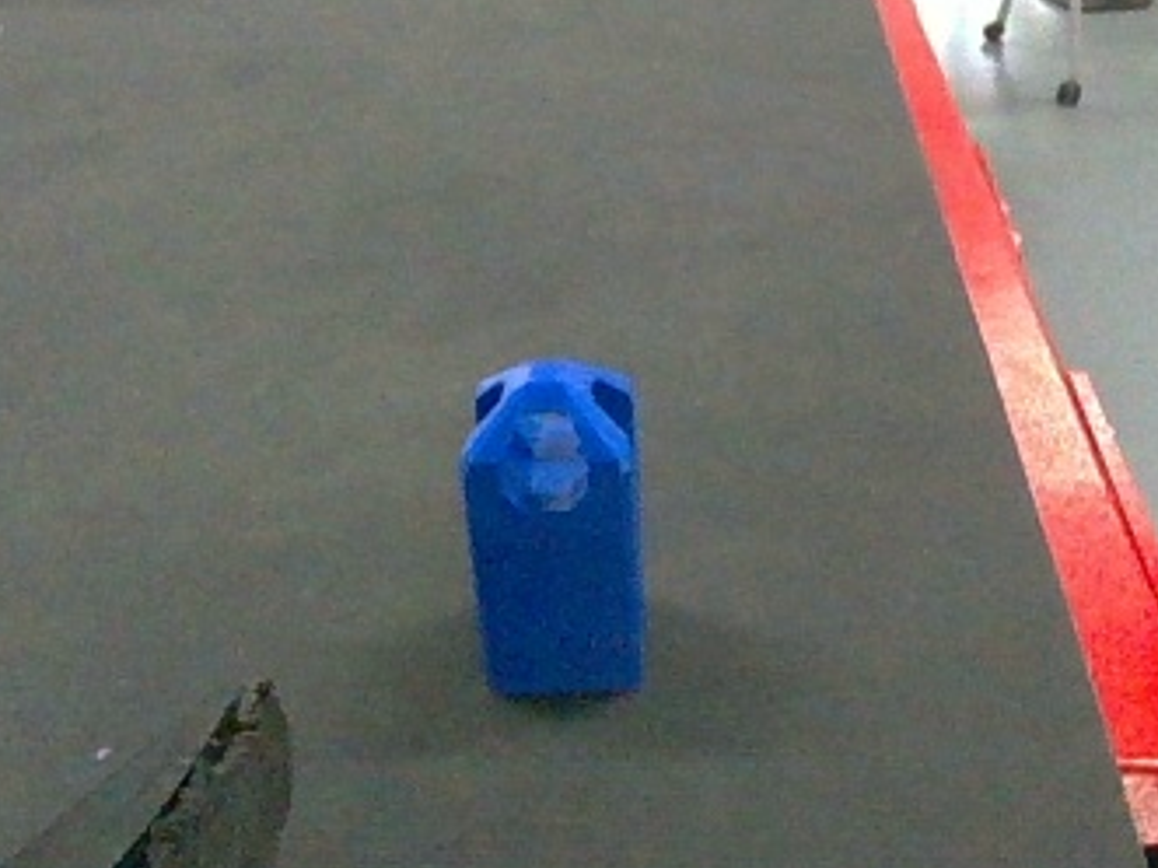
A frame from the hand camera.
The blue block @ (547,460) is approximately 5 centimetres in width.
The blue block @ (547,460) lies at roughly 37 centimetres from the camera.
